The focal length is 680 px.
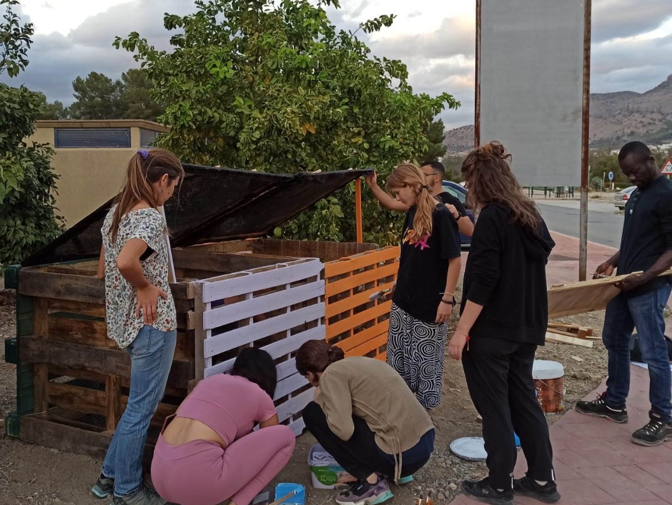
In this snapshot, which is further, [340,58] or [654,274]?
[340,58]

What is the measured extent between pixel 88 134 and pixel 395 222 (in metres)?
9.40

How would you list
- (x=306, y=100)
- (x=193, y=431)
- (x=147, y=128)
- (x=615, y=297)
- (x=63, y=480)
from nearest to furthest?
(x=193, y=431) → (x=63, y=480) → (x=615, y=297) → (x=306, y=100) → (x=147, y=128)

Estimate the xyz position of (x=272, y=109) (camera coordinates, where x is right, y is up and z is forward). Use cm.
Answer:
(-60, 134, 632)

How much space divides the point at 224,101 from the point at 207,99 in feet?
0.63

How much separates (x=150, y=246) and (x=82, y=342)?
3.61ft

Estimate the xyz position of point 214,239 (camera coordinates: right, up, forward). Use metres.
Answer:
(-1.01, 0.11, 5.60)

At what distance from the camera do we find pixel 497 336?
3.46 metres

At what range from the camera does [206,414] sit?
3.11m

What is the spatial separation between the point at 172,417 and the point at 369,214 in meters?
4.49

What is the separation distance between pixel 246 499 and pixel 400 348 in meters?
1.39

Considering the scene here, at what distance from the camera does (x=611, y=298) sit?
4.66 m

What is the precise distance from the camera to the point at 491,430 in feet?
11.6

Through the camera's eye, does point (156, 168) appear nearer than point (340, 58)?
Yes

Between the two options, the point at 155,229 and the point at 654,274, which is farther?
the point at 654,274

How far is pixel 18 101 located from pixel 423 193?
586cm

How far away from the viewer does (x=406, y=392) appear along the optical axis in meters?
3.52

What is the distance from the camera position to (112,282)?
3.35 meters

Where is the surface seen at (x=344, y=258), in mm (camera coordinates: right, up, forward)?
(60, -42, 4987)

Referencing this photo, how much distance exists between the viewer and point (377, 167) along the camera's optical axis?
682 cm

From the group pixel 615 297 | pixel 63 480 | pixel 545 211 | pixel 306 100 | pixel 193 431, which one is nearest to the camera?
pixel 193 431

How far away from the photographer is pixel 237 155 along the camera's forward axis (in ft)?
22.0

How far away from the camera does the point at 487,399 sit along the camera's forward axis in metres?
3.53
